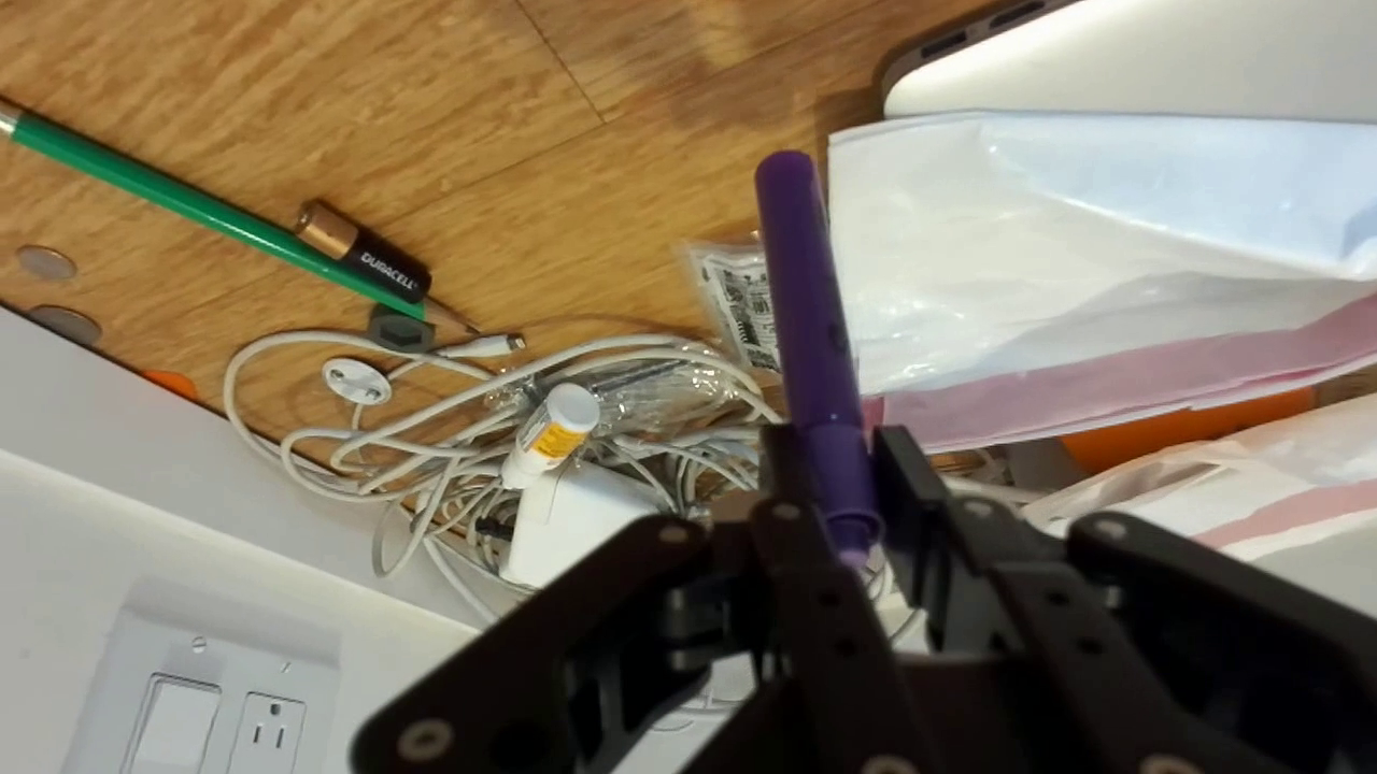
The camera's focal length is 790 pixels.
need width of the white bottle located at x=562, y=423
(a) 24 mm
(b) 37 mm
a

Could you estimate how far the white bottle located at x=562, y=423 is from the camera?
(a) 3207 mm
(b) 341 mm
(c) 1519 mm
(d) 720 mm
b

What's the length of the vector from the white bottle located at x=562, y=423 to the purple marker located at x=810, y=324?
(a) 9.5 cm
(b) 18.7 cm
b

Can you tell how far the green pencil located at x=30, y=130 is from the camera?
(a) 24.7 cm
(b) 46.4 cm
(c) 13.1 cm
a

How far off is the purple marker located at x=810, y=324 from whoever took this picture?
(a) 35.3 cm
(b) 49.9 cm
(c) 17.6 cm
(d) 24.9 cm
c

